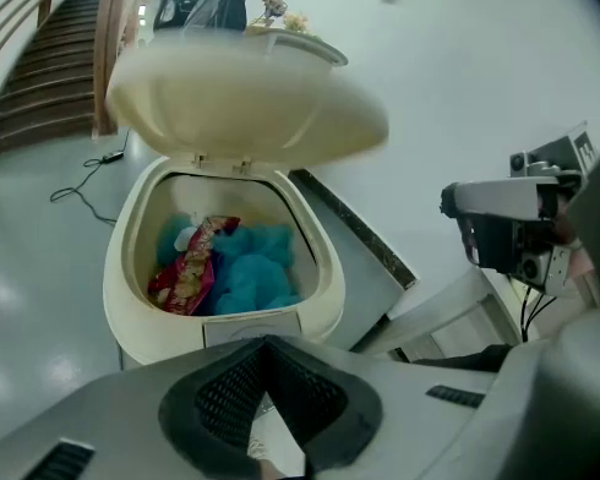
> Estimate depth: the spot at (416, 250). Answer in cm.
88.4 cm
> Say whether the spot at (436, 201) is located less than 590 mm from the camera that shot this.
No
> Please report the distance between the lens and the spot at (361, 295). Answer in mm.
809 mm
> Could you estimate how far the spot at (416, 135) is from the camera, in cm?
77.3 cm
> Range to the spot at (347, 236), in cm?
107.2 cm
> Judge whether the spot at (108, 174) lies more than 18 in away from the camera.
Yes
